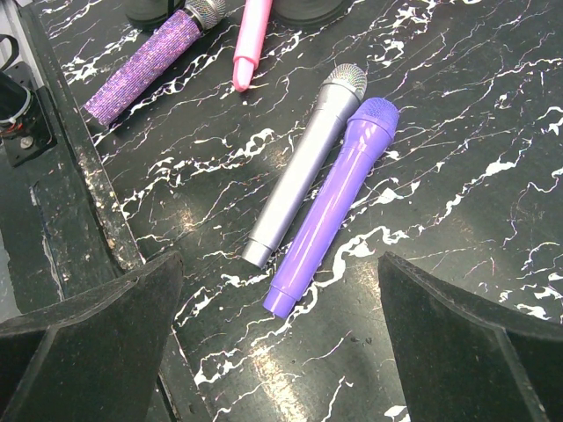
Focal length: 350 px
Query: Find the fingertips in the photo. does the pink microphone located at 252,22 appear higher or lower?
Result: Higher.
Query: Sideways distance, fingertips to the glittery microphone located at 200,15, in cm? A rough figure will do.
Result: 11 cm left.
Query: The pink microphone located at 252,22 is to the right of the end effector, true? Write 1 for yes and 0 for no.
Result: 0
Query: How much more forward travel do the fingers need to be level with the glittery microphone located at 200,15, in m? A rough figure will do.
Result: 0.42 m.
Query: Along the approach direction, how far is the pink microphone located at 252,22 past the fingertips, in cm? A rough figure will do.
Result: 38 cm.
